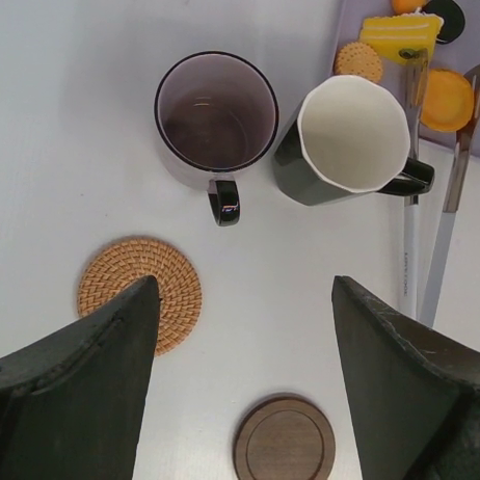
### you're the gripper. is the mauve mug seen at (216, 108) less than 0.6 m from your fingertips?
yes

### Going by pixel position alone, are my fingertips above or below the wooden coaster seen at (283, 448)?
above

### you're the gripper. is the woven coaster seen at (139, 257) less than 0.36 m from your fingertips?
yes

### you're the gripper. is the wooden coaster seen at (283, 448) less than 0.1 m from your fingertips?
no

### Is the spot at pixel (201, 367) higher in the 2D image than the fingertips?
no

